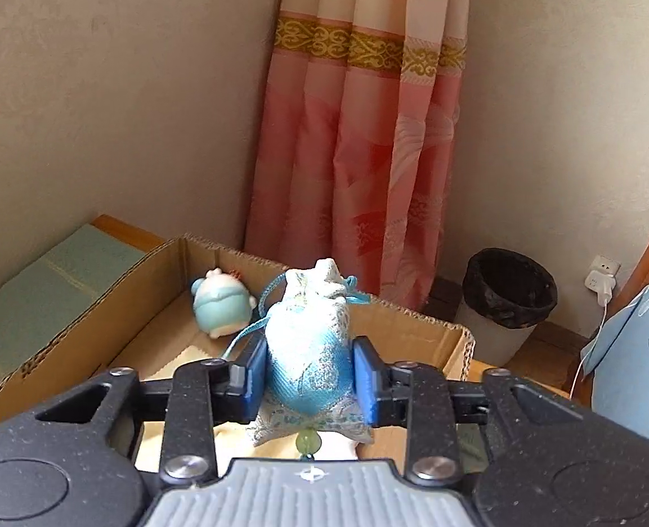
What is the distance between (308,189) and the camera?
755 millimetres

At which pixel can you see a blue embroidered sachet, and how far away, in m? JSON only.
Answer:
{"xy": [305, 357], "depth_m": 0.121}

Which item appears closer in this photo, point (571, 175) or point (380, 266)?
point (380, 266)

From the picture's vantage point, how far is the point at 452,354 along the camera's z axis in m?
0.310

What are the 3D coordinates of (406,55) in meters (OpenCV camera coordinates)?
(0.134, -0.334, 0.608)

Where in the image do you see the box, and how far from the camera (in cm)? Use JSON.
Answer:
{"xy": [62, 347], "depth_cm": 23.6}

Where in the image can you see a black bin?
[508, 297]

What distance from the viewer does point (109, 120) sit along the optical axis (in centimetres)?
42.6

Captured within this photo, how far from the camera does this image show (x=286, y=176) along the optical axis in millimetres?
764

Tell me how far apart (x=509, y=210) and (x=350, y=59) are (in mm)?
643

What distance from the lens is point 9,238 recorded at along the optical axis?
349 mm

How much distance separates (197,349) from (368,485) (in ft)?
0.947

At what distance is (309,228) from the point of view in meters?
0.791

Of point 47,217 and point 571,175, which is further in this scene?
point 571,175

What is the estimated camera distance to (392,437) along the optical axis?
28.6 cm

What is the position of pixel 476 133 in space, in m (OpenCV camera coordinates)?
(0.386, -0.325, 0.976)

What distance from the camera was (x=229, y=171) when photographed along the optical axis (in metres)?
0.733

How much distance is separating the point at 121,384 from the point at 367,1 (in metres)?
0.665

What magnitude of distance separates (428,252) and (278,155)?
0.419 metres

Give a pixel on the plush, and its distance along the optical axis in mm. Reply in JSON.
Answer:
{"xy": [218, 305], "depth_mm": 310}

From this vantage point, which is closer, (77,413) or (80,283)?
(77,413)
